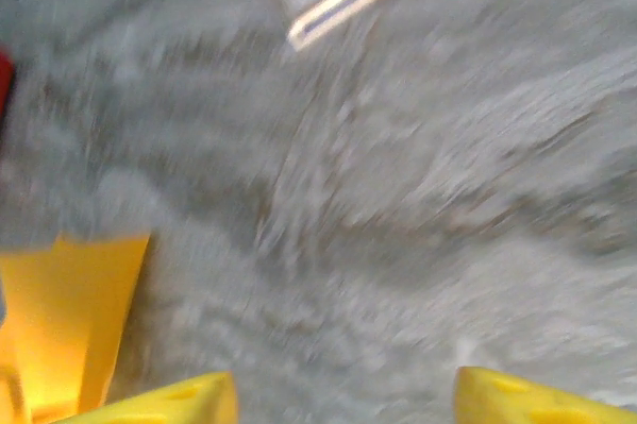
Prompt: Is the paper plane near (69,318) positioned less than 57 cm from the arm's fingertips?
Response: Yes.

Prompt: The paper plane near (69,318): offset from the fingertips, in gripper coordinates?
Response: 16.8 cm to the left, then 8.3 cm down, then 13.8 cm forward.

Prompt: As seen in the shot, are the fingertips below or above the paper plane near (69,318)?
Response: Below.

